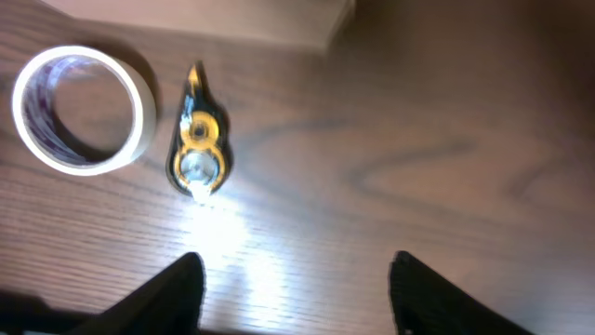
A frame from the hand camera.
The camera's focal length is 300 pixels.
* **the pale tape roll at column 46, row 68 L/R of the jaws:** Left.
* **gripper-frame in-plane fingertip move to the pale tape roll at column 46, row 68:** Left 6.8 inches; up 1.8 inches.
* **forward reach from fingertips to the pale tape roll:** 5.6 inches.
